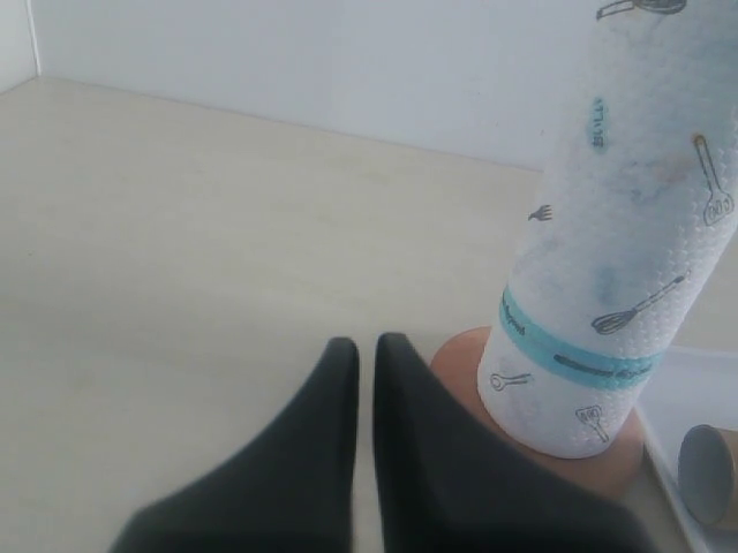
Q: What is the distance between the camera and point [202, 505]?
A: Approx. 0.057 meters.
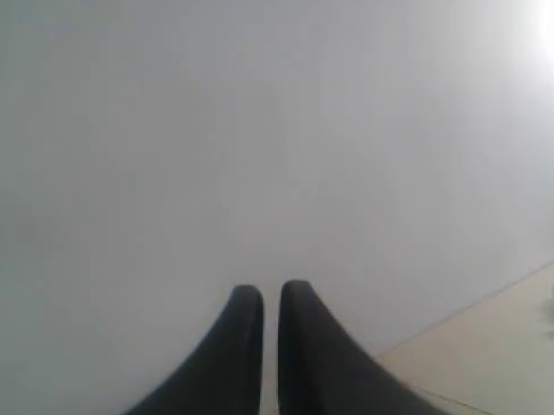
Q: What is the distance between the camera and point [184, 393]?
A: Approx. 0.073 meters.
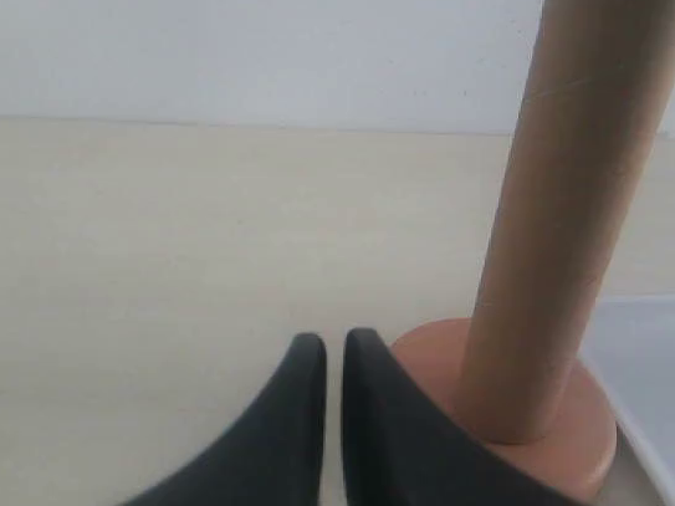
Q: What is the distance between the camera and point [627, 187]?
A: Approx. 0.230 meters.
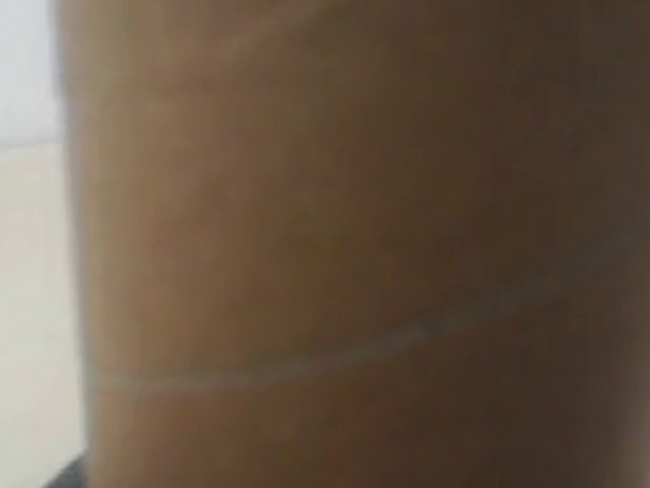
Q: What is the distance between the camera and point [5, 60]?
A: Approx. 0.505 meters.
